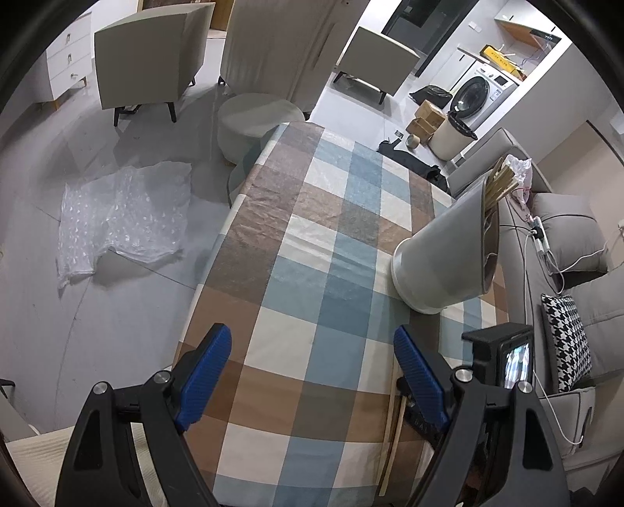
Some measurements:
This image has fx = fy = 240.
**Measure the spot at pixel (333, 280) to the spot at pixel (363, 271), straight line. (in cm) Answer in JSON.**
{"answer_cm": 4.7}

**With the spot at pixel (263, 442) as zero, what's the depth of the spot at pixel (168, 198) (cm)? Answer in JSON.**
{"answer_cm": 40.7}

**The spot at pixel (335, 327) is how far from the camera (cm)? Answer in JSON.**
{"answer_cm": 26.3}

